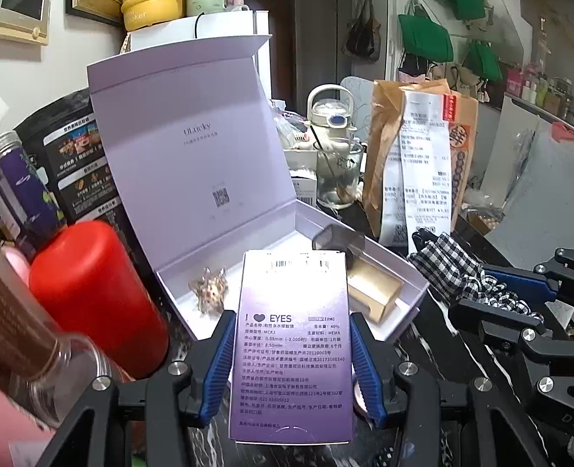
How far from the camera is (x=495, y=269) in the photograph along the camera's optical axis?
0.383 ft

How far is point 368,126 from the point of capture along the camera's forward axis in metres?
0.779

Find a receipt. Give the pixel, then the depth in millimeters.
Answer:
(421, 163), 322 millimeters

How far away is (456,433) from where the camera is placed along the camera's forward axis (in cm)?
16.4

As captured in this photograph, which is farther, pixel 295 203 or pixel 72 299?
pixel 295 203

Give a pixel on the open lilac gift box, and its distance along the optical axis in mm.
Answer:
[304, 233], 398 mm

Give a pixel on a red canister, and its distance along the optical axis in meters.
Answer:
(92, 298), 0.156 meters

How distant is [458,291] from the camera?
114 mm

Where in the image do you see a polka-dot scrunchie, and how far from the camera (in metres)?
[384,458], 0.154 metres

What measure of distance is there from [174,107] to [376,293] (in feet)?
1.008

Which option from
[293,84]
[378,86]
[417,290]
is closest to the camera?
[417,290]

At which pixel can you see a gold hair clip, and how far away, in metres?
(209, 289), 0.285 metres

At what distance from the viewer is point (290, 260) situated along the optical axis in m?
0.126

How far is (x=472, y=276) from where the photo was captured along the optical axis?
0.118m

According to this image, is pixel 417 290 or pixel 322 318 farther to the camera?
pixel 417 290

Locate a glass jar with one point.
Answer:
(337, 176)

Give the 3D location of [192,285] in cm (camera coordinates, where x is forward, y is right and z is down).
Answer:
(29.2, -11.0, 6.0)

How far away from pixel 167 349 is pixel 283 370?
0.222m

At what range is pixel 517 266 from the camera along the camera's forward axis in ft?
2.039

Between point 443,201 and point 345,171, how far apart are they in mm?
201

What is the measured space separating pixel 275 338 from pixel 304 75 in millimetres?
3795

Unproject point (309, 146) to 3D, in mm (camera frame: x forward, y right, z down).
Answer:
(503, 45, -171)

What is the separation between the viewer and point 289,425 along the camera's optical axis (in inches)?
3.28
